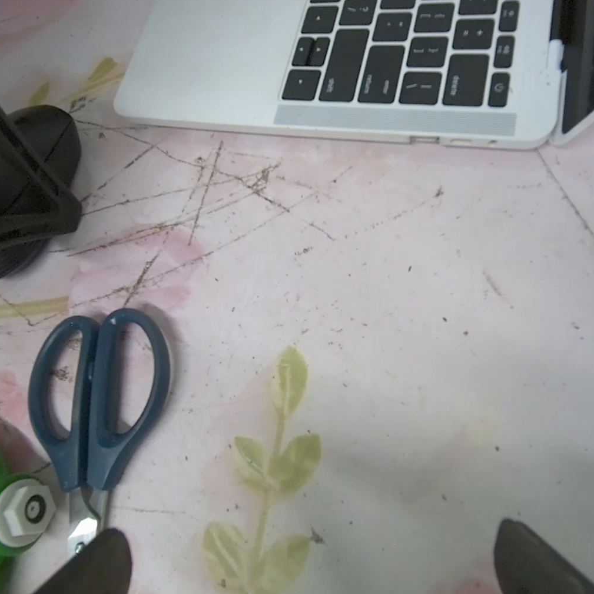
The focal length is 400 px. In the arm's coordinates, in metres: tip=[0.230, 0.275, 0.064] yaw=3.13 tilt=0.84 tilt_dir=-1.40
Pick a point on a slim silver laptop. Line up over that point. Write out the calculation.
Slim silver laptop: pixel (473, 62)
Spot straight below the gripper: (339, 526)
Gap right in the image ≈ 0.066 m
Gap up in the image ≈ 0.176 m
Image right, in the arm's axes = (cos(yaw), sin(yaw)) = (cos(3.13), sin(3.13)) = (-1.000, 0.012)
Image up, in the arm's axes = (-sin(yaw), cos(yaw)) = (-0.012, -1.000)
Move = gap right · image right + gap up · image up = 0.066 · (-1.000, 0.012) + 0.176 · (-0.012, -1.000) = (-0.068, -0.175) m
Target = tip + move = (0.230, 0.275) + (-0.068, -0.175) = (0.162, 0.100) m
Length of the move = √((-0.068)² + (-0.175)²) = 0.188 m
Lined up to begin with (within 0.02 m)? 0.188 ≥ 0.02, so no
